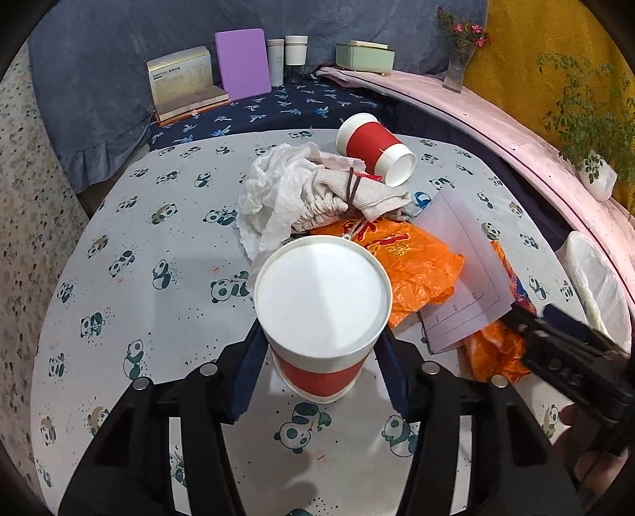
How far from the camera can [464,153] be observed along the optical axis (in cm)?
39.0

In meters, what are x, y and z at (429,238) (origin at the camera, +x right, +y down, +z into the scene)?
(0.072, -0.012, 0.146)

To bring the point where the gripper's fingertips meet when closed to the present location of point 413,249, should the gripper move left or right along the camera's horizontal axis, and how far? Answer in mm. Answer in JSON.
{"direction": "right", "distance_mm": 58}

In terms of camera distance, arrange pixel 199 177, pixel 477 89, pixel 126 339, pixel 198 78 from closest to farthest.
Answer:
pixel 126 339
pixel 199 177
pixel 198 78
pixel 477 89

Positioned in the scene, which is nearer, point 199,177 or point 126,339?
point 126,339

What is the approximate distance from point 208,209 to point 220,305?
120 millimetres

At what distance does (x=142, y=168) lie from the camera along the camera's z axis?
1.035ft

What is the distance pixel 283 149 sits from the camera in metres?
0.181

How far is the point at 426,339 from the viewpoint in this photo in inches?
6.42

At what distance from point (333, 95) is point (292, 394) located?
79.5 centimetres

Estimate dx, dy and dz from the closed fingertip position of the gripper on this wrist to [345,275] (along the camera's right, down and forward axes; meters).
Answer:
(0.010, -0.028, -0.038)

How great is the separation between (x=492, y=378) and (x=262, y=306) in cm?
8.7

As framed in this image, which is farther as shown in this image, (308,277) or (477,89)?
(477,89)

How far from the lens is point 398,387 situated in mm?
71

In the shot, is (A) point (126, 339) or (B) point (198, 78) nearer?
(A) point (126, 339)

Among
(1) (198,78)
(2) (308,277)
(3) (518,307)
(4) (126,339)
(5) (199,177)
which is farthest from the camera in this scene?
(1) (198,78)

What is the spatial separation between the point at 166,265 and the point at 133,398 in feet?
0.549

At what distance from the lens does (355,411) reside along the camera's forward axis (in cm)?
13.3

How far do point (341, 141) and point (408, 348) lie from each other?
260 millimetres

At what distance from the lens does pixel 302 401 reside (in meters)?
0.136

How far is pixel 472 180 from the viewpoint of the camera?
1.026 ft

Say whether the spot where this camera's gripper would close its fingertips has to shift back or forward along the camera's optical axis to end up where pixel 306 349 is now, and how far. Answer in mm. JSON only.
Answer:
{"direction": "back", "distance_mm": 55}

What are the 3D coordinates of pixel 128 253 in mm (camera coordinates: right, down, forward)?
(-200, -4, 200)

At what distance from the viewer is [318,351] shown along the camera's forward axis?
0.075 metres

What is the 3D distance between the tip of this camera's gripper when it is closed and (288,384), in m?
0.049

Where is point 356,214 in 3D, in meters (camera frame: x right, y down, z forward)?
(0.029, -0.032, 0.178)

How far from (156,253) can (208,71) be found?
28.30 inches
